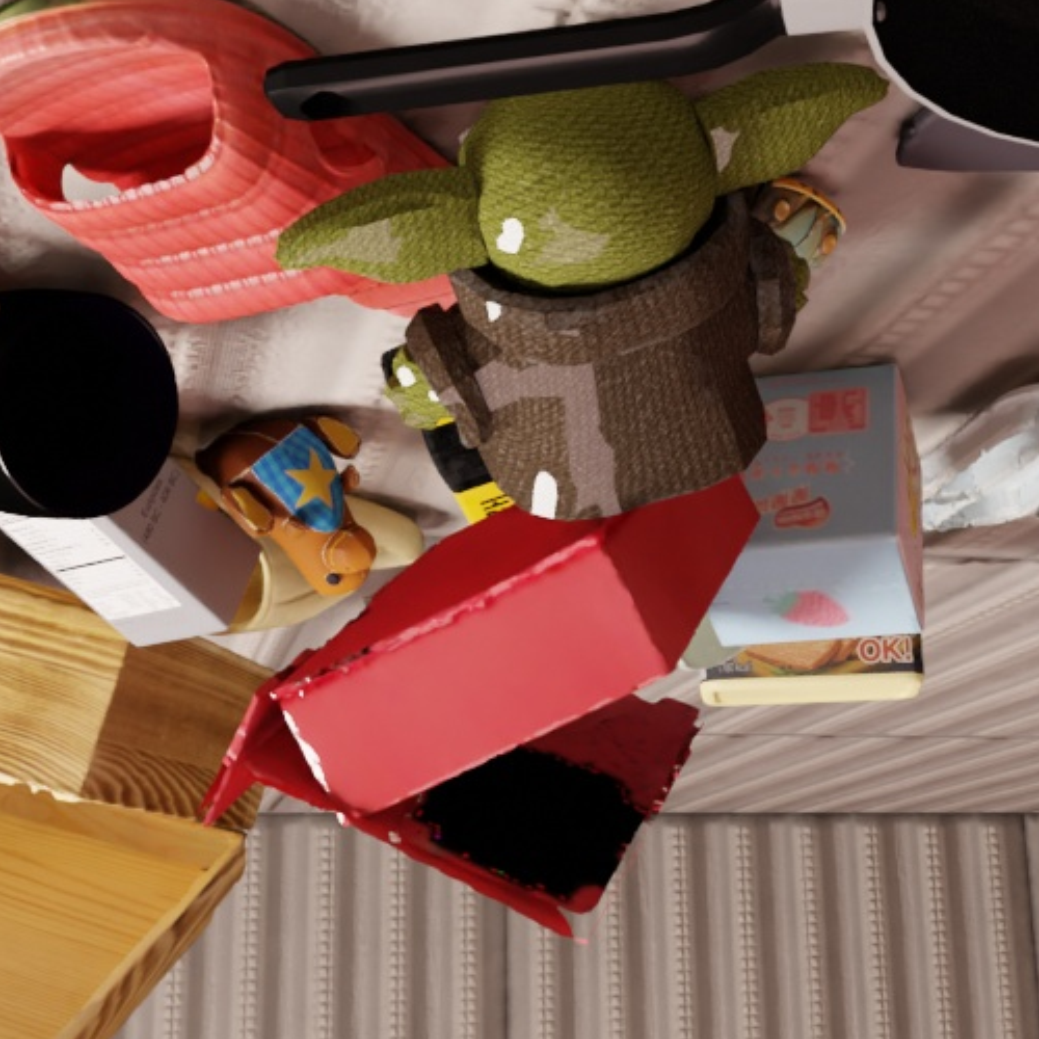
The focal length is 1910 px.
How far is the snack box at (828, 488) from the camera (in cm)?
83.7
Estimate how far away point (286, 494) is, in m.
0.856
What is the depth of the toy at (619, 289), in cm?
58.1
